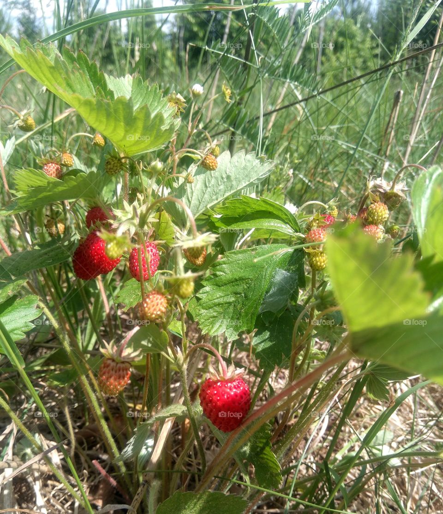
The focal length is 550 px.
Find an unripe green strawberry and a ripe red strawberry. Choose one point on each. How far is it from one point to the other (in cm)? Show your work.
Unripe green strawberry: at (113, 376), depth ≈ 15.1 cm
Ripe red strawberry: at (225, 402), depth ≈ 15.2 cm
Offset in the image plane ≈ 3.2 cm
Depth offset = 15.2 - 15.1 = 0.1 cm
Total distance = sqrt(offset in the image plane^2 + depth offset^2) = sqrt(3.2^2 + 0.1^2) = 3.2 cm
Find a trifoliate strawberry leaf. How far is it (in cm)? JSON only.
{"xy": [53, 188], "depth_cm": 16.8}
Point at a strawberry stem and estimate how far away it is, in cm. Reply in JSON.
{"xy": [215, 352], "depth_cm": 15.1}
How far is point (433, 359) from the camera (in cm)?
10.3
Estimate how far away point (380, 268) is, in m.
0.099
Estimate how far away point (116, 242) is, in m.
0.126
